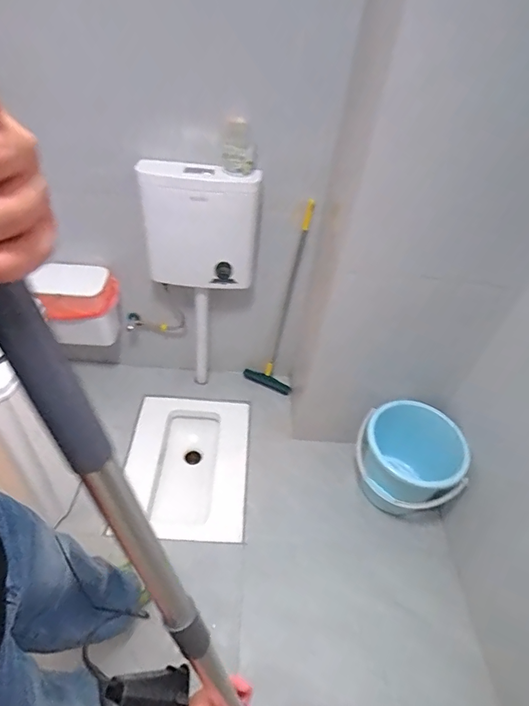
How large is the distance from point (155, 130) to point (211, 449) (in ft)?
3.694

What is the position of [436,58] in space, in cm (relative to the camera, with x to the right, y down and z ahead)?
(24.8, -42.5, 59.7)

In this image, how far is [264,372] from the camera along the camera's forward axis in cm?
171.3

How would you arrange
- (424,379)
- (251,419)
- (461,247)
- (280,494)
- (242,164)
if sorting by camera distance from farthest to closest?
(251,419)
(280,494)
(424,379)
(242,164)
(461,247)

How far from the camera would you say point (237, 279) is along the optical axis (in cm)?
133.1

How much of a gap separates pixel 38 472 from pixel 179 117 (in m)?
1.016

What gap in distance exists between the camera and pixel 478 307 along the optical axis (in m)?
1.077

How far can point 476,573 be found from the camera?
44.85 inches

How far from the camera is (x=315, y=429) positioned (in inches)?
67.24

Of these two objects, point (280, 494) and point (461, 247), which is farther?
point (280, 494)

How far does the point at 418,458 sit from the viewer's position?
1.410m

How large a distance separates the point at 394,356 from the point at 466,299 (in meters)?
0.317

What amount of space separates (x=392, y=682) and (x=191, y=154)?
4.892 ft

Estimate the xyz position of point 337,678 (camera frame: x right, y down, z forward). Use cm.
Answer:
(18.7, 83.0, 105.3)

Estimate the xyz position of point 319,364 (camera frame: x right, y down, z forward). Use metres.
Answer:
(0.210, 0.043, 1.570)

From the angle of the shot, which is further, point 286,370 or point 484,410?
point 286,370

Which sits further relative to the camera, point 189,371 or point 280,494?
point 189,371

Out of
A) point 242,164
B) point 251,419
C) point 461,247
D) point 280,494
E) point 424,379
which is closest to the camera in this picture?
point 461,247

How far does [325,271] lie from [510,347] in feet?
1.838

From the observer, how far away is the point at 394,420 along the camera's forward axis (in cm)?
145.6

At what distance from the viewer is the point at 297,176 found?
1.270 m

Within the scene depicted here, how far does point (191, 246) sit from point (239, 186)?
0.247 meters

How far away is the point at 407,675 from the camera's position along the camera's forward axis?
104.2 centimetres
